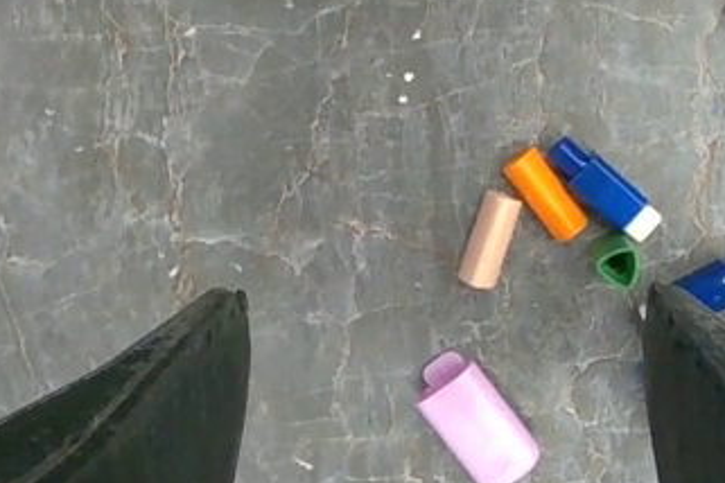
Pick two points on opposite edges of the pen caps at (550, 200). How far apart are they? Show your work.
True span ~ 3.1 cm
Opposite edges: (517, 156), (575, 233)
Span in pixels = sqrt((575 - 517)**2 + (233 - 156)**2) = 96 px
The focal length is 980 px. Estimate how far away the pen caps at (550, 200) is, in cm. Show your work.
Distance = focal length * true span / span in pixels = 980 * 3.1 / 96 = 31.6 cm
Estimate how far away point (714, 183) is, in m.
0.31
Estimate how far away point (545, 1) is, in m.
0.31
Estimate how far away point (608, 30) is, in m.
0.31
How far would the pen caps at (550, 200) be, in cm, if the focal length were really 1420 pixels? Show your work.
Distance = focal length * true span / span in pixels = 1420 * 3.1 / 96 = 45.9 cm
